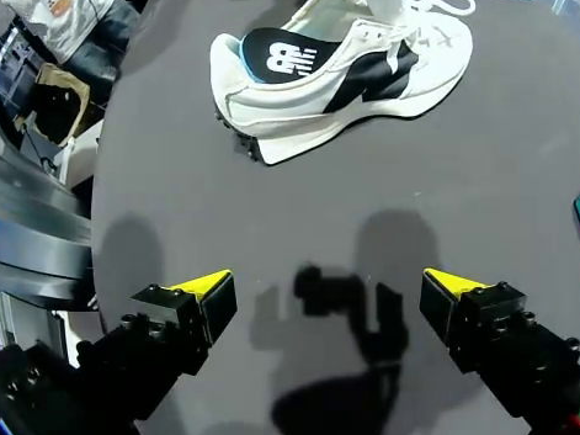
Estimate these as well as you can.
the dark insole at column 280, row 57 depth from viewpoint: 17.9 cm
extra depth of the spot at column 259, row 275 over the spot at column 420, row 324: 4.3 cm
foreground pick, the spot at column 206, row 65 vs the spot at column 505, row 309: the spot at column 505, row 309
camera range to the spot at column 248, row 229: 24.9 cm
